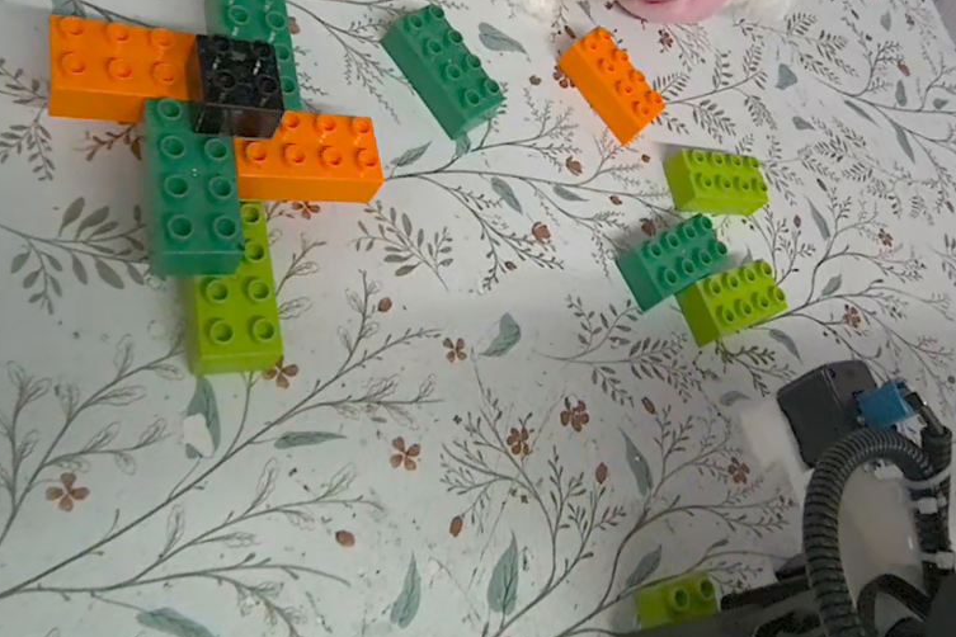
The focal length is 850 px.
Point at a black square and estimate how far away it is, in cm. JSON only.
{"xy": [240, 103], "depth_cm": 33.9}
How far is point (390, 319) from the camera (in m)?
0.393
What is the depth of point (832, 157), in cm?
63.5
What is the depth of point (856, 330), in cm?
56.0
